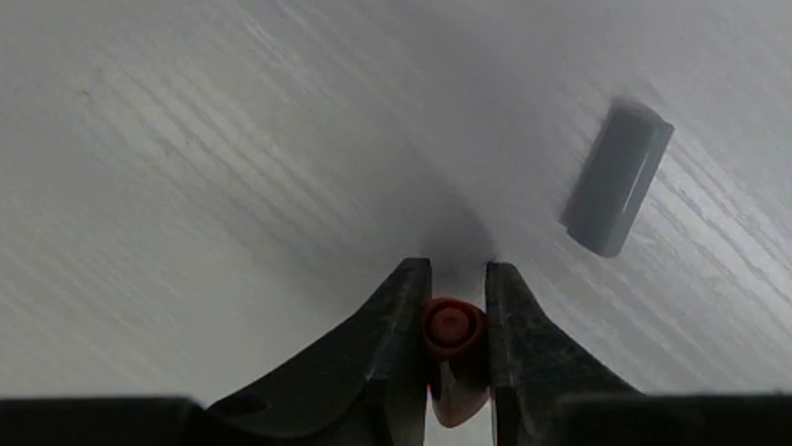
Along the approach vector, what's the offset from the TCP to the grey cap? 14mm forward.
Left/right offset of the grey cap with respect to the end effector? Just about 35mm right.
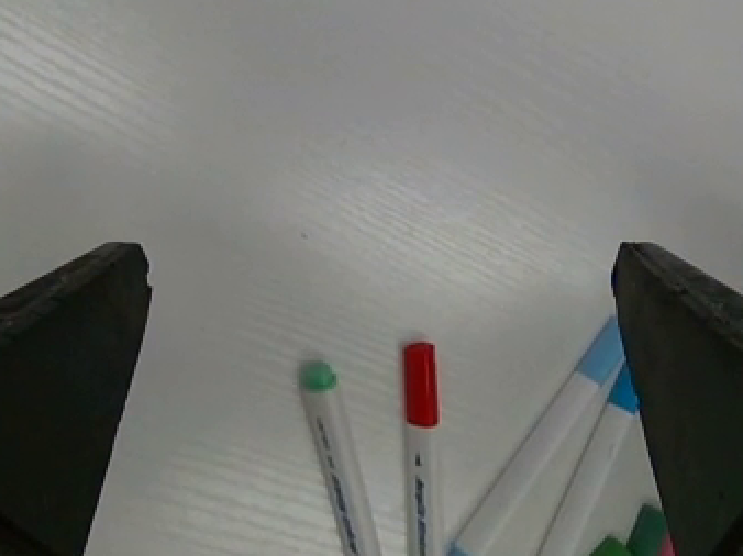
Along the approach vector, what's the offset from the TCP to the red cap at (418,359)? 67mm forward.
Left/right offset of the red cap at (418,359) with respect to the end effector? Just about 8mm right.
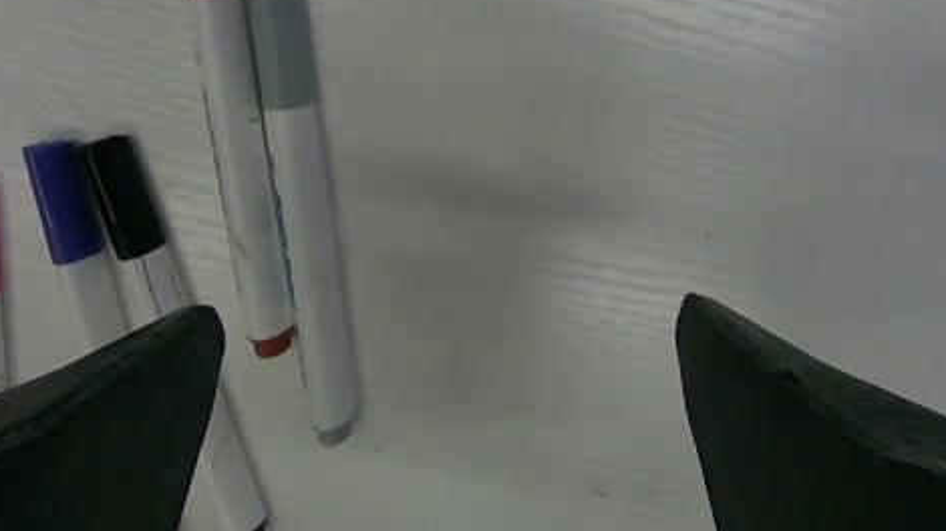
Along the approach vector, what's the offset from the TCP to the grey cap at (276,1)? 82mm forward.
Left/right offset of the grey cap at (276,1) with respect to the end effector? Just about 42mm left.
